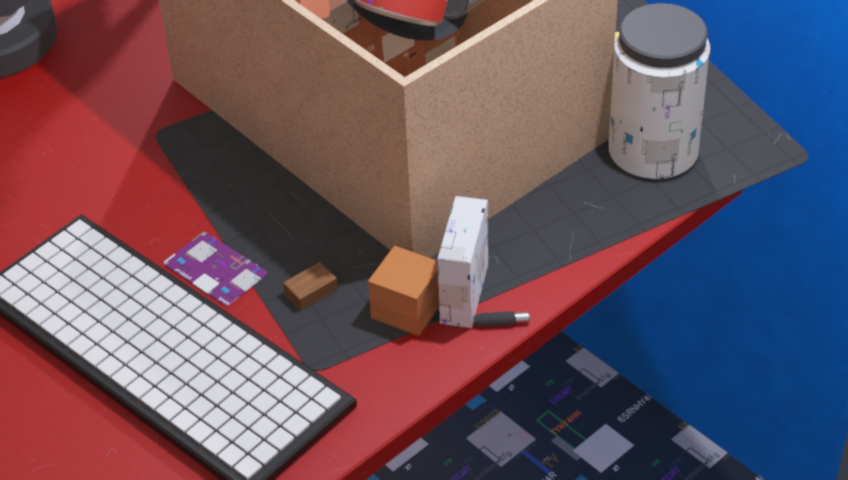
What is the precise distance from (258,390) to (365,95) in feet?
0.889

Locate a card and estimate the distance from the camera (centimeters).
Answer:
[215, 268], 158.5 centimeters

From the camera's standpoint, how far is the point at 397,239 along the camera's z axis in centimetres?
157.3

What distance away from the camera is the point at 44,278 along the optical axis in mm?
1562

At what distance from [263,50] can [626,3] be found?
18.04 inches

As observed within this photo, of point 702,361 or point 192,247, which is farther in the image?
point 702,361

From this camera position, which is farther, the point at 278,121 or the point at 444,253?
the point at 278,121

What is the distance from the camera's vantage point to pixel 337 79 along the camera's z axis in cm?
150.5

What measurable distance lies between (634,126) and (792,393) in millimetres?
794

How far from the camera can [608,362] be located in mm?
2587

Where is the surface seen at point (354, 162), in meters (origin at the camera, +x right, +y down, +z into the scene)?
(-0.064, -0.071, 1.561)

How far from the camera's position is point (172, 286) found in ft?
5.098

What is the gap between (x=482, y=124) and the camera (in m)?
1.530

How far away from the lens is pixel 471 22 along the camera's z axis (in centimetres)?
176.5

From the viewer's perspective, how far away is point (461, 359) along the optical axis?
1.499 m

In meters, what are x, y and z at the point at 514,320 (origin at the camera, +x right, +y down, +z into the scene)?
(0.081, 0.072, 1.517)

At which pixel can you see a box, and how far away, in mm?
[463, 261], 1464 mm

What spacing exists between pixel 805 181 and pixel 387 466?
780 mm

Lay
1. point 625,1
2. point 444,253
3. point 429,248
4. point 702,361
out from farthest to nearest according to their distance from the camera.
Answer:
1. point 702,361
2. point 625,1
3. point 429,248
4. point 444,253
